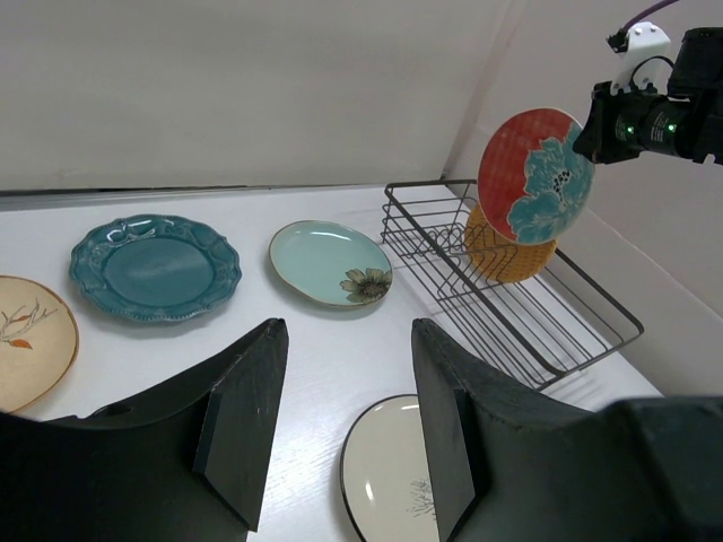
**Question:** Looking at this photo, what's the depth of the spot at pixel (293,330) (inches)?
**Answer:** 23.3in

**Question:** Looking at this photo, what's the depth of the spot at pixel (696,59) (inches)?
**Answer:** 17.0in

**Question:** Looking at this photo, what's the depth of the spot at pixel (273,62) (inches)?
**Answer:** 27.2in

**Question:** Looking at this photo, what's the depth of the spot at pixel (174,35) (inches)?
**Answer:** 23.3in

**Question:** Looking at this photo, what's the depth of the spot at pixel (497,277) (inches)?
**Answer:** 31.2in

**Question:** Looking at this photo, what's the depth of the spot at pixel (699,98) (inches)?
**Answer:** 17.1in

